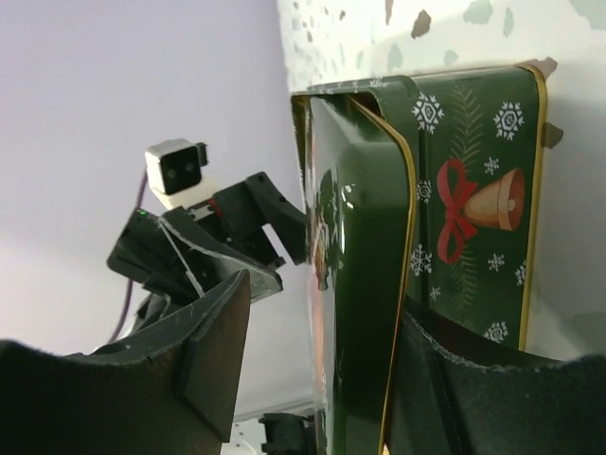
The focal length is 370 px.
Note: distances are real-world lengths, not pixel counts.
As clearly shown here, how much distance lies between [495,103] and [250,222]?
0.909ft

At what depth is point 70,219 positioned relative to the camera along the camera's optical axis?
25.52 inches

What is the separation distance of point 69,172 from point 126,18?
0.263 meters

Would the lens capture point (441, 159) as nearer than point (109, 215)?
Yes

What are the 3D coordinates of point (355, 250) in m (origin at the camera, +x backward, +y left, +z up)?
(-0.088, -0.011, -0.004)

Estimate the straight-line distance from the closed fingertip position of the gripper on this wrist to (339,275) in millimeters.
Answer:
59

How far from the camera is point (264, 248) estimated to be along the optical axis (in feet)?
1.236

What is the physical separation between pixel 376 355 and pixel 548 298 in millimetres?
76

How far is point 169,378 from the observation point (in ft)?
0.214

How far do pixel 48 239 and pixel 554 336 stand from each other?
76.1 cm

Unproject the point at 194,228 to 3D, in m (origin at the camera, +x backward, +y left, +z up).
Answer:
(-0.309, 0.096, 0.004)

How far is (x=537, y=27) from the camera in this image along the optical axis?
114mm

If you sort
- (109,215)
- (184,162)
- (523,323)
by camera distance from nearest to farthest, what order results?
1. (523,323)
2. (184,162)
3. (109,215)

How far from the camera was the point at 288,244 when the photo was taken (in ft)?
1.181

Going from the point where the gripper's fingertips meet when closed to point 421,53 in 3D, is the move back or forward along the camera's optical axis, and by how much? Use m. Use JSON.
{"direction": "forward", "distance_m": 0.033}

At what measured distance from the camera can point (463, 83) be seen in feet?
0.371

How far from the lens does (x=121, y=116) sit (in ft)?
1.956

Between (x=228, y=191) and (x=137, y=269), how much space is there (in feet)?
0.431

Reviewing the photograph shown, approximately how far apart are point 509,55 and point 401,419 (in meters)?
0.122

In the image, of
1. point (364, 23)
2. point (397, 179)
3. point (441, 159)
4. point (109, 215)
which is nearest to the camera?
point (397, 179)

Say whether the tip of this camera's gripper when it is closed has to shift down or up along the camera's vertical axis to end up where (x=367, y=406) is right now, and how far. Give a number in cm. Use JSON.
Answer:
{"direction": "down", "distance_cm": 3.1}

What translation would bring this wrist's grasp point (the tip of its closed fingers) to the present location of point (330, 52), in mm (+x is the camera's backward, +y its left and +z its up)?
(-177, -19, 177)

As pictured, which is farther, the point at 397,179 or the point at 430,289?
the point at 430,289

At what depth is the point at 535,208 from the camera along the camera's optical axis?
129 mm

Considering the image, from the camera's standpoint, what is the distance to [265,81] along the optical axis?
0.621m

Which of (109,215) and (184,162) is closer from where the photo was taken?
(184,162)

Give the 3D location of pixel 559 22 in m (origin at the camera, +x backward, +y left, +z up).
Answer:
(-0.106, -0.072, 0.061)
